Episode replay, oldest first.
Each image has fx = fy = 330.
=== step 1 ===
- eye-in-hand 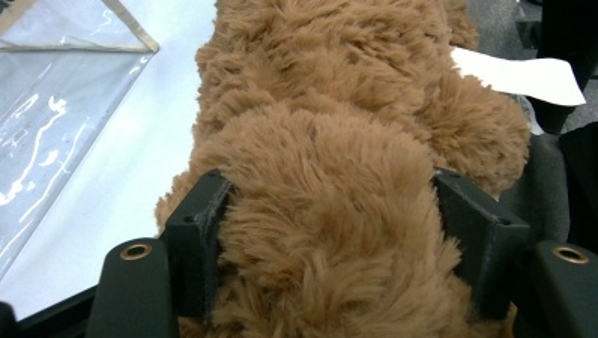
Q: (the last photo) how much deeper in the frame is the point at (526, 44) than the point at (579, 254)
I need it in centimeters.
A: By about 116.7 cm.
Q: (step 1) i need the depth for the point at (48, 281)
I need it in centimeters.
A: 20.5 cm from the camera.
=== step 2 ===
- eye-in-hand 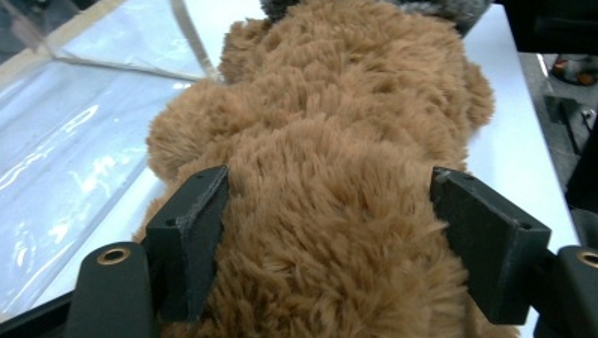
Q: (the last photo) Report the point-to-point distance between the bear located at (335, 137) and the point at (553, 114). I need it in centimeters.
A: Roughly 153.5 cm.
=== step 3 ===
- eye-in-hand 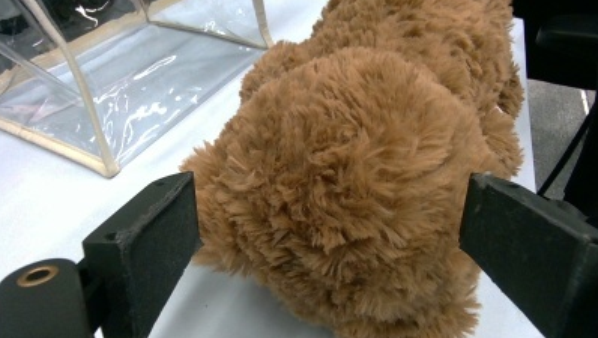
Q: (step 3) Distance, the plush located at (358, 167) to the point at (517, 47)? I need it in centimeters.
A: That's roughly 43.3 cm.
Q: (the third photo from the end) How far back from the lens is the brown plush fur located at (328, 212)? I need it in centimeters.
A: Around 8.0 cm.
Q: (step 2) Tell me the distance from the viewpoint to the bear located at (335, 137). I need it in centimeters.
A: About 10.7 cm.
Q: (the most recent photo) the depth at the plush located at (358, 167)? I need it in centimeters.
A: The camera is 9.4 cm from the plush located at (358, 167).
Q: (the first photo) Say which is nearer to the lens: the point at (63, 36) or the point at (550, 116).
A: The point at (63, 36) is closer to the camera.
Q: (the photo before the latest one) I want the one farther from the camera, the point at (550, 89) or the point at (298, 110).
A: The point at (550, 89), it's more distant.
